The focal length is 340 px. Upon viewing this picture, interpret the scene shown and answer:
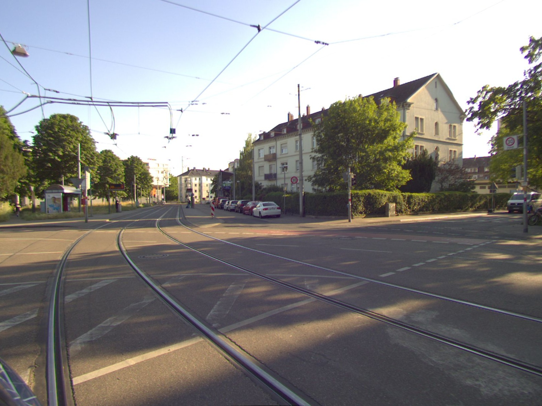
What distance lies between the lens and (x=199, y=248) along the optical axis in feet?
34.4

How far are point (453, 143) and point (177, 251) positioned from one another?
49219 mm

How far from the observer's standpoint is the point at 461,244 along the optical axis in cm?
1110

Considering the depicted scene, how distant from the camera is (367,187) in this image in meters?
29.1

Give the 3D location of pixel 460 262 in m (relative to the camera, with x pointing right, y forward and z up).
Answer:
(4.36, 7.77, -1.33)

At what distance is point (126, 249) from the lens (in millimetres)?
10375

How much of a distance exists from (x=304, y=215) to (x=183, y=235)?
14681 millimetres

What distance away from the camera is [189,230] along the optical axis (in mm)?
17454

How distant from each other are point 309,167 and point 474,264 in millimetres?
49880

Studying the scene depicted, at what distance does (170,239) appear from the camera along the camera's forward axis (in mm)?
13297

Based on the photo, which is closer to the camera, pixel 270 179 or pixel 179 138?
pixel 179 138

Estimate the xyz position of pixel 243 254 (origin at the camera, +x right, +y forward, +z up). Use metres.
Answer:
(-0.75, 9.22, -1.36)

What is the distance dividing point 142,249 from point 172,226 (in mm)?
9988

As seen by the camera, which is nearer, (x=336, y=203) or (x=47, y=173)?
(x=336, y=203)

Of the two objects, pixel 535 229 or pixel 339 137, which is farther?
pixel 339 137

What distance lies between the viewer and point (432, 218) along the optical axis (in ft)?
87.6

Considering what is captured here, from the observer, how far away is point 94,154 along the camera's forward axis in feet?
157

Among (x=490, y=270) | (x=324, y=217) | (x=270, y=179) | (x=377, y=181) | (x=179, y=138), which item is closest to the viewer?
(x=490, y=270)

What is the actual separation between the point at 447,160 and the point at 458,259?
45126 millimetres

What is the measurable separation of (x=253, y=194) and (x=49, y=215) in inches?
907

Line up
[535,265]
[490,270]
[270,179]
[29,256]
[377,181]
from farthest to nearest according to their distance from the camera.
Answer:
[270,179] > [377,181] > [29,256] > [535,265] > [490,270]

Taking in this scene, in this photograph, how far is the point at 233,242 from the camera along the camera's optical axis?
479 inches

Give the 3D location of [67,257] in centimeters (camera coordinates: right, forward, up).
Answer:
(-548, 911, -145)
